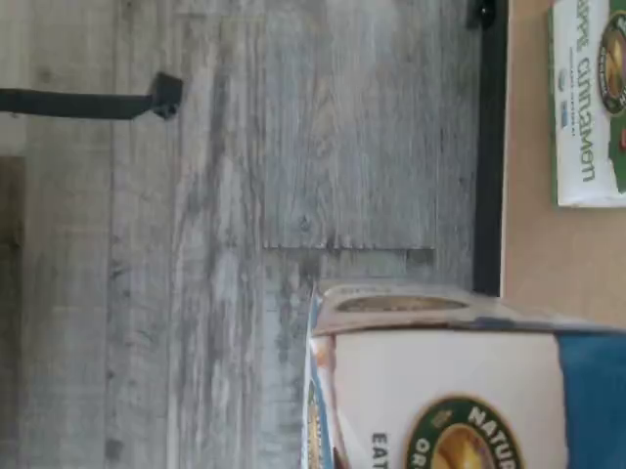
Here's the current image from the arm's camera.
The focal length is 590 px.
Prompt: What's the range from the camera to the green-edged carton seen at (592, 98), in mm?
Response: 314mm.

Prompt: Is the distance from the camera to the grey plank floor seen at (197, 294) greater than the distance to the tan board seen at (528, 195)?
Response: Yes.

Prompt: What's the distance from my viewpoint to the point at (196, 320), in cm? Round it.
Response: 45cm.

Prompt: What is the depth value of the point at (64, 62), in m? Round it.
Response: 0.46m.

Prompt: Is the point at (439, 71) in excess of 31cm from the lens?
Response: Yes.

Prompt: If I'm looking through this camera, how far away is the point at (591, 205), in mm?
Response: 356mm.

